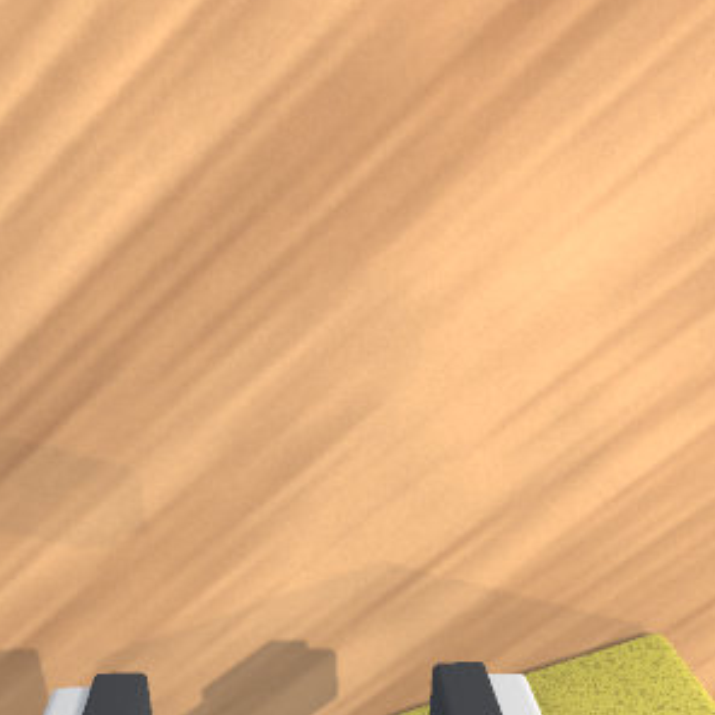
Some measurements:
Input: Where along the depth axis is the surface at [701, 356], counting from the camera? [inches] Just the number.
Output: 5.2
Input: How much distance separates the camera from the surface at [452, 636]? [inches] Just the number.
Output: 5.6
Input: how far the surface at [701, 356] from the surface at [416, 281]
[inches] Just the number.
Output: 2.0
Input: I'd like the distance from the camera to the surface at [206, 527]. [inches] Just the number.
Output: 5.1
Input: Range to the surface at [503, 73]? [inches] Just the number.
Output: 4.6
Input: Depth of the surface at [416, 281] from the viewer? [inches] Just the number.
Output: 4.8
Input: What depth does the camera see the surface at [225, 481] at? [inches] Just the number.
Output: 5.1
